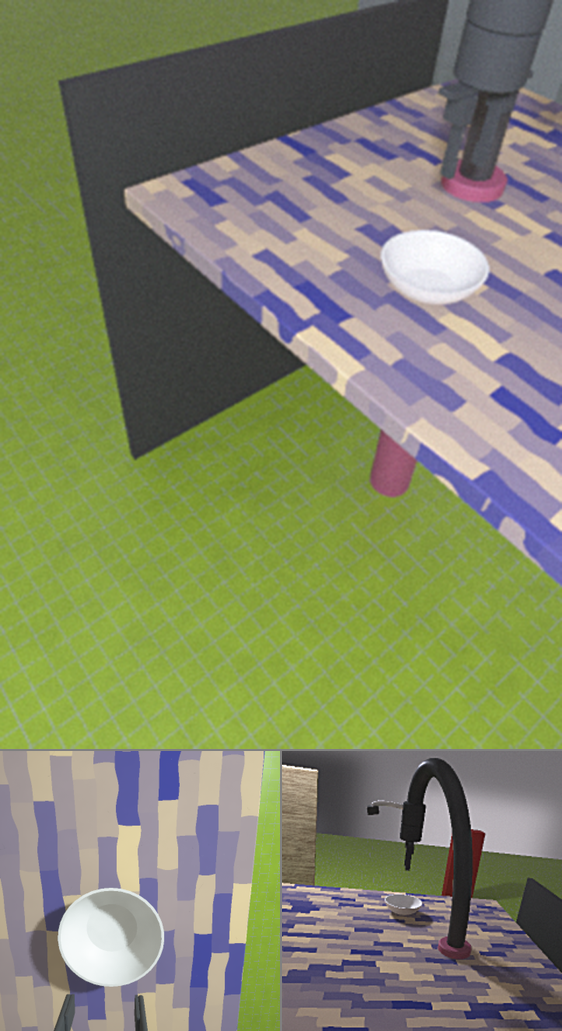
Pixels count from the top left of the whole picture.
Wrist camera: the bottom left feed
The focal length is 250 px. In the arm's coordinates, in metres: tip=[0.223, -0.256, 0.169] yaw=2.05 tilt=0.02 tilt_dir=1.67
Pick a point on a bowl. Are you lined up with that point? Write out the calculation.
Bowl: pixel (110, 937)
Where the gripper would land: (110, 925)
Gap right in the image ≈ 0.001 m
Gap up in the image ≈ -0.015 m
Image right, in the arm's axes = (cos(yaw), sin(yaw)) = (cos(2.05), sin(2.05)) = (-0.461, 0.887)
Image up, in the arm's axes = (-sin(yaw), cos(yaw)) = (-0.887, -0.461)
Move = gap right × image right + gap up × image up = 0.001 × (-0.461, 0.887) + (-0.015) × (-0.887, -0.461) = (0.013, 0.008) m
Target = tip + move = (0.223, -0.256) + (0.013, 0.008) = (0.236, -0.248) m
Distance to move = √(0.013² + 0.008²) = 0.015 m
Lined up (within 0.02 m)? 0.015 < 0.02, so yes
